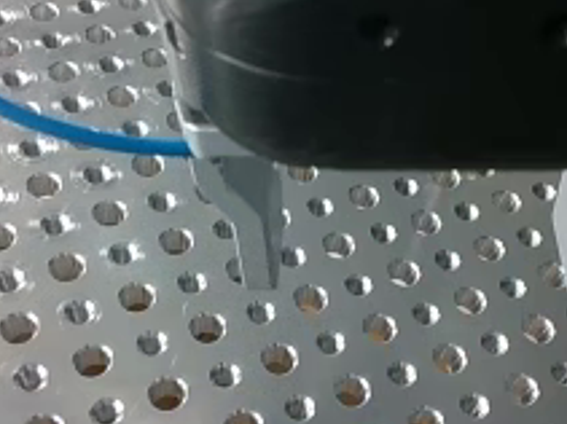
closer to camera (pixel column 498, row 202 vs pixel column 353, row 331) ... pixel column 353, row 331
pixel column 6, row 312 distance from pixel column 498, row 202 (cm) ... 14.0
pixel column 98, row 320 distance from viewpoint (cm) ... 20.5
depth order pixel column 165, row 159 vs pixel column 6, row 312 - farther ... pixel column 165, row 159
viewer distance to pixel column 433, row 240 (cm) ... 22.9
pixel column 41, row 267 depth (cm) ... 21.3
